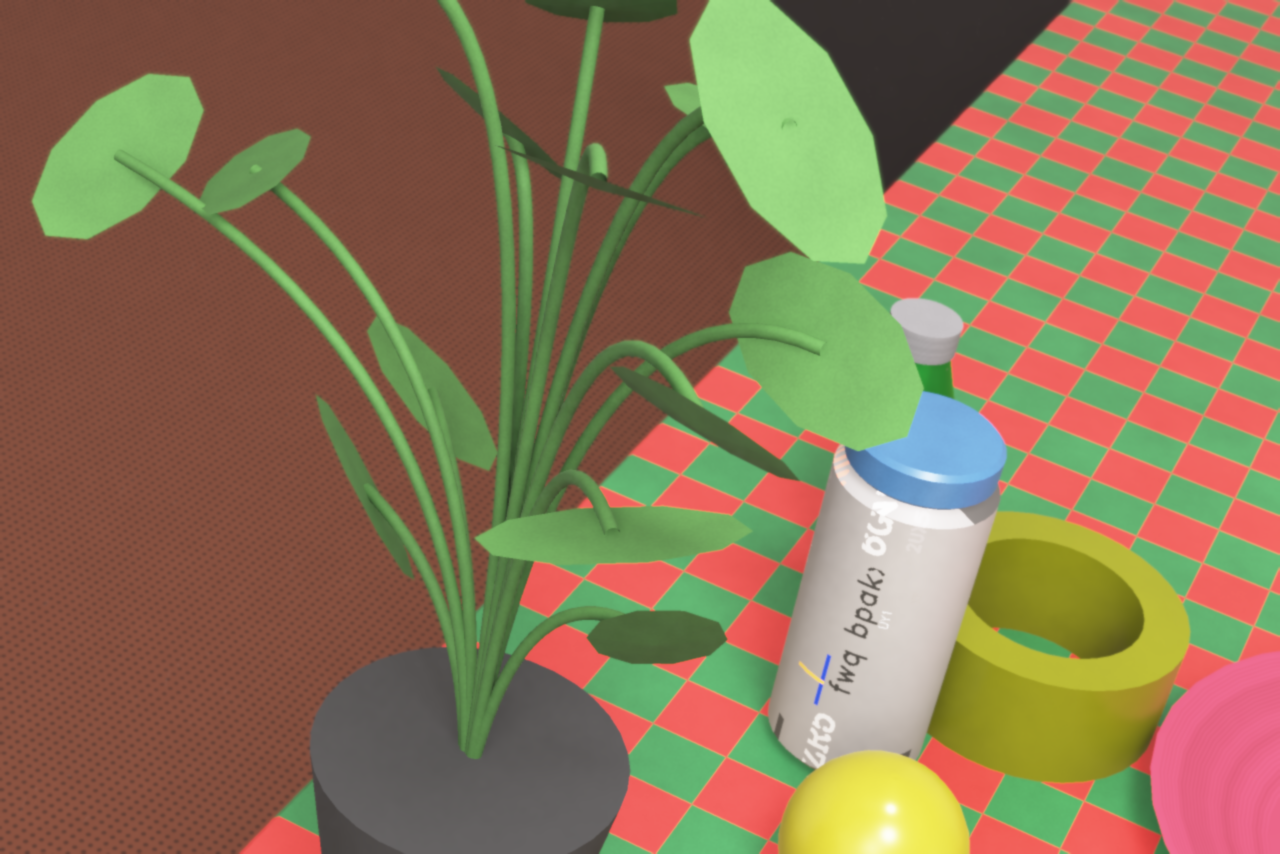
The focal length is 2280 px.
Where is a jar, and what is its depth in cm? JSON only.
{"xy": [887, 586], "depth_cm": 81.4}
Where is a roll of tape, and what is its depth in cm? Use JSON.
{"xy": [1052, 696], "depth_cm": 86.7}
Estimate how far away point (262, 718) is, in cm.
194.5
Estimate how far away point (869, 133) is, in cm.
51.5
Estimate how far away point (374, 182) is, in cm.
275.2
